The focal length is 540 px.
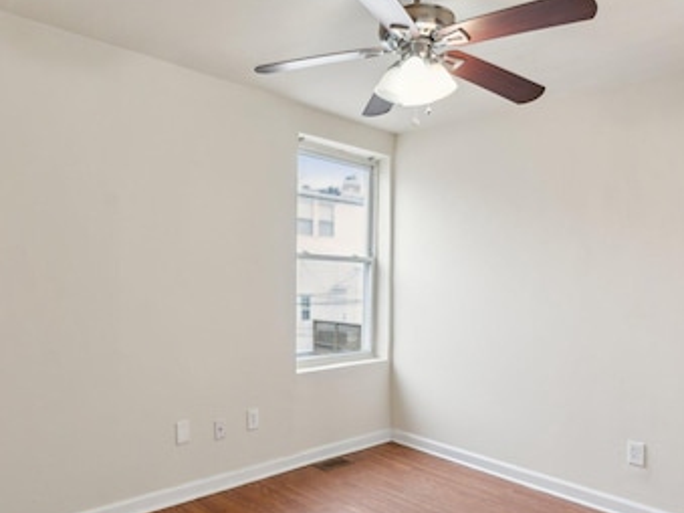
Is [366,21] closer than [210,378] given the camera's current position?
Yes

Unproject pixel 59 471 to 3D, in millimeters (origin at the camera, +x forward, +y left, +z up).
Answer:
(2425, 1356, -1031)

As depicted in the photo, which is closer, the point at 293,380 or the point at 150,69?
the point at 150,69

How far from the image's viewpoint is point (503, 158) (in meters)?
3.55

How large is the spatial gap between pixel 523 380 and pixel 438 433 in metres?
0.78

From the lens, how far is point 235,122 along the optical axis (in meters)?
3.19

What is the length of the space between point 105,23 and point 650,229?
289 cm

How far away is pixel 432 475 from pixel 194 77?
2.81 m

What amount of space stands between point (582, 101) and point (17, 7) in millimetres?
2922

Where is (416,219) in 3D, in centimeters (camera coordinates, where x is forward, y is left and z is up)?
(401, -53, 26)

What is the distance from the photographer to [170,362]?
2.85 meters

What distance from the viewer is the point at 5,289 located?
2284 millimetres

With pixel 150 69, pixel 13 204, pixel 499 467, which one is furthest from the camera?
pixel 499 467

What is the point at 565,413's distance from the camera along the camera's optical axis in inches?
126

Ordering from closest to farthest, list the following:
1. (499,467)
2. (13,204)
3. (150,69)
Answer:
(13,204) < (150,69) < (499,467)

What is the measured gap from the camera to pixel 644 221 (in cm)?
297

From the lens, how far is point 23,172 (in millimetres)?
2345

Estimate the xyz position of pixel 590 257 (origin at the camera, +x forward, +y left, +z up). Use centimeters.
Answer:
(316, -140, -2)

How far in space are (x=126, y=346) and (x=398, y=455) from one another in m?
2.10

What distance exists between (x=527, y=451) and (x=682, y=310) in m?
1.21

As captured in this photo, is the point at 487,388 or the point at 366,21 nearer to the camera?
the point at 366,21

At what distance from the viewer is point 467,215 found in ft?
12.2

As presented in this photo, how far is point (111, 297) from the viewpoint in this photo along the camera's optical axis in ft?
8.64
